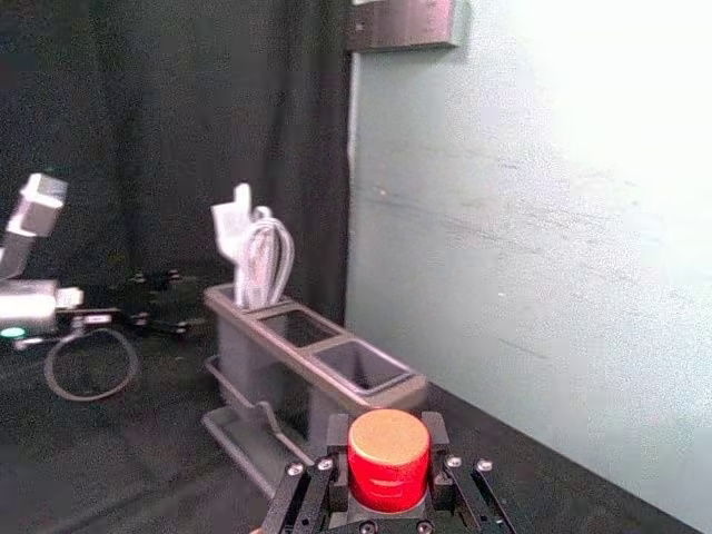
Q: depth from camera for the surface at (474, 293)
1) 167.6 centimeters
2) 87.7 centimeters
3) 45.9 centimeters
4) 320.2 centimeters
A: 2) 87.7 centimeters
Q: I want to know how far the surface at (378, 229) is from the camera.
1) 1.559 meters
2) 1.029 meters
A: 2) 1.029 meters
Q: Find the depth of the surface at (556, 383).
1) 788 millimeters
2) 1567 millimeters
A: 1) 788 millimeters
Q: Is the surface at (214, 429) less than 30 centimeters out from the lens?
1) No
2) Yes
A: 1) No
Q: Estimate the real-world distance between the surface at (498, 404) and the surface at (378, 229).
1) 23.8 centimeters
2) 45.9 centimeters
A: 2) 45.9 centimeters
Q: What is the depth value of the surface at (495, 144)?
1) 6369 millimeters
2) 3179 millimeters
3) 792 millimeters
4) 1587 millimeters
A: 3) 792 millimeters
